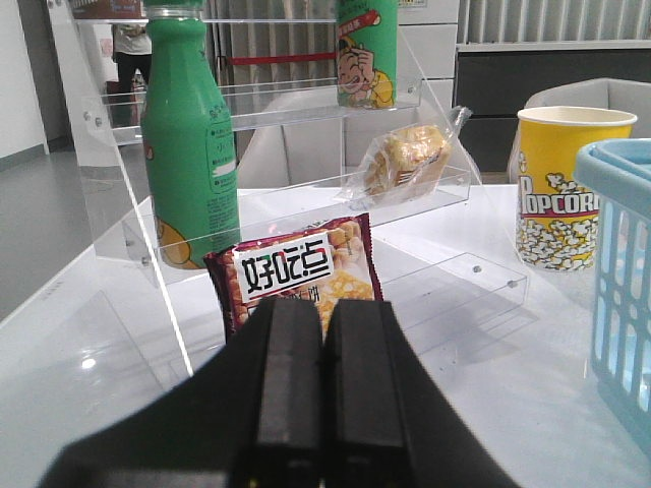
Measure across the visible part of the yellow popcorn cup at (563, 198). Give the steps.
True size ~ 20.1 cm
Opposite edges: (552, 270), (579, 106)
Size in the image = sqrt((579 - 552)**2 + (270 - 106)**2) = 166 px
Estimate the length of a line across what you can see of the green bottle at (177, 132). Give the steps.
True size ~ 6.4 cm
Opposite edges: (143, 138), (231, 125)
Size in the image = sqrt((231 - 143)**2 + (138 - 125)**2) = 89 px
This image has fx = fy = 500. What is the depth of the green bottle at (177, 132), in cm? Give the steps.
Distance from the camera = focal length * true size / size in the image = 500 * 6.4 / 89 = 36.0 cm
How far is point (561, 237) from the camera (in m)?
0.573
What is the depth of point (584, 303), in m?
0.523
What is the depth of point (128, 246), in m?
0.407
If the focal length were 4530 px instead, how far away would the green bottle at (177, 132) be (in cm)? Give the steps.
Distance from the camera = focal length * true size / size in the image = 4530 * 6.4 / 89 = 325.8 cm
